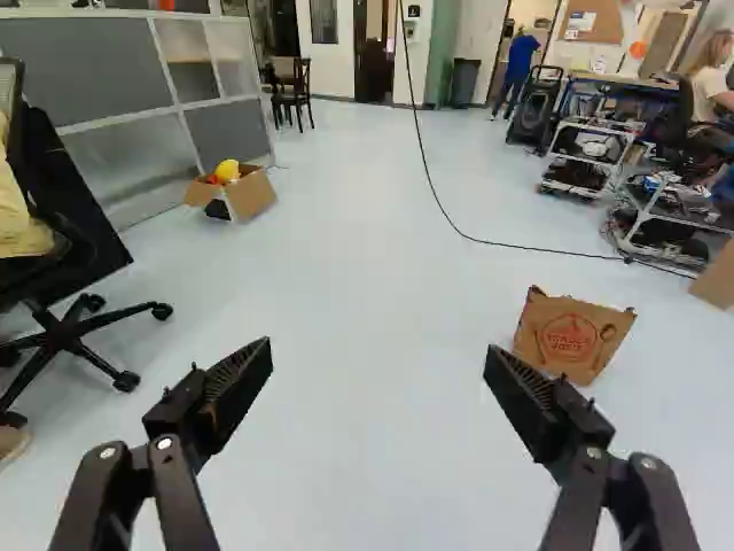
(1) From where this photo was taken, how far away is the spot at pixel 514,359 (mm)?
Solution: 155 mm.
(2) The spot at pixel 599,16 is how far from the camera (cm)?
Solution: 449.0 cm.
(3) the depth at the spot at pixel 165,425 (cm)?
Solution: 10.3 cm.
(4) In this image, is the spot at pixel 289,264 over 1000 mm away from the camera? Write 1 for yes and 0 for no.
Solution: 1
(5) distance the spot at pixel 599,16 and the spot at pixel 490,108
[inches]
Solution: 87.5 in.
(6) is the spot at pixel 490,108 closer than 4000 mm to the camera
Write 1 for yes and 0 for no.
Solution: 0
